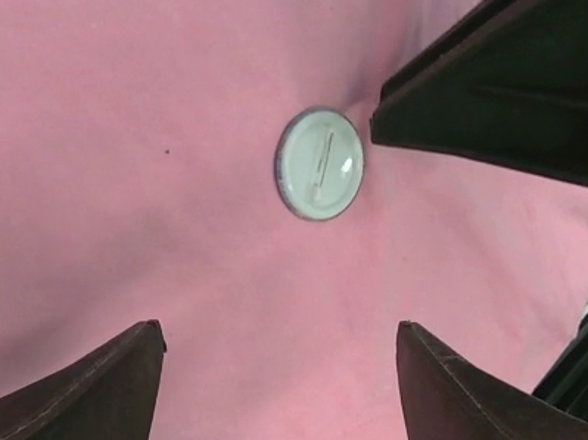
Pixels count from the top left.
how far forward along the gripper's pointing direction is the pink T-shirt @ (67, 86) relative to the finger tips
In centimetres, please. 6.0
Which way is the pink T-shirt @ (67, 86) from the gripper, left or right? left
